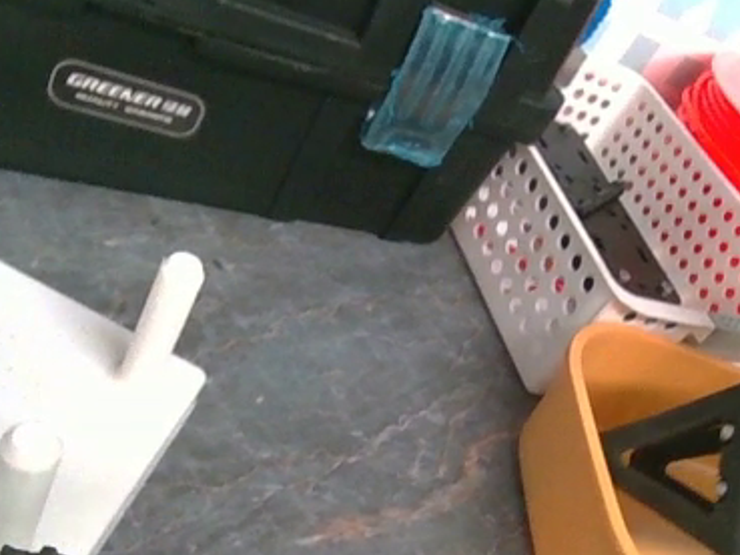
Prompt: which is nearer, the surface at (728, 363) or the surface at (588, 459)
Reply in plain English.
Response: From the camera's viewpoint, the closer of the surface at (728, 363) and the surface at (588, 459) is the surface at (588, 459).

Prompt: which is nearer, the surface at (253, 63) or the surface at (432, 211)
Reply in plain English.
Response: From the camera's viewpoint, the closer of the surface at (253, 63) and the surface at (432, 211) is the surface at (253, 63).

Prompt: which is nearer, the surface at (414, 177) or the surface at (440, 513)
Reply in plain English.
Response: From the camera's viewpoint, the closer of the surface at (414, 177) and the surface at (440, 513) is the surface at (440, 513).

Prompt: Report the point-to-point distance between the surface at (253, 63) and the surface at (728, 363). Reply in plain English.
Response: The segment joining the surface at (253, 63) and the surface at (728, 363) has a length of 27.5 cm.

Prompt: Is distance camera to the surface at (508, 103) smaller than 30 cm? (yes/no)
Response: no

Prompt: Can you estimate how far the surface at (440, 513) is from the surface at (508, 103)? Reply in plain English.
Response: The distance separating the surface at (508, 103) and the surface at (440, 513) is roughly 19.9 cm.

